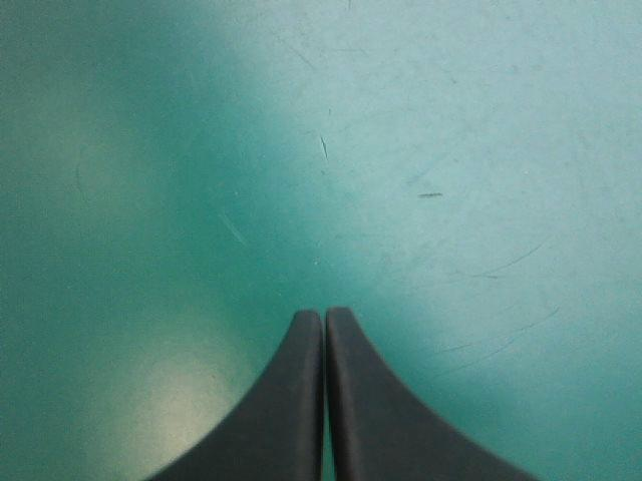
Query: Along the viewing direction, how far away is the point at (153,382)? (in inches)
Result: 7.6 inches or so.
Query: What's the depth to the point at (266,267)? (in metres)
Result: Roughly 0.196 metres from the viewpoint.
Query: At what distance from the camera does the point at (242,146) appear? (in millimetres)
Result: The camera is 206 millimetres from the point at (242,146).
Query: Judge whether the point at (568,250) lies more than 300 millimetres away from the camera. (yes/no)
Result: no
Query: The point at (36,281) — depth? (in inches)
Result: The point at (36,281) sits about 8.1 inches away.
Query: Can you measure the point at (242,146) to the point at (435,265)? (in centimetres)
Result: Approximately 9.2 centimetres.
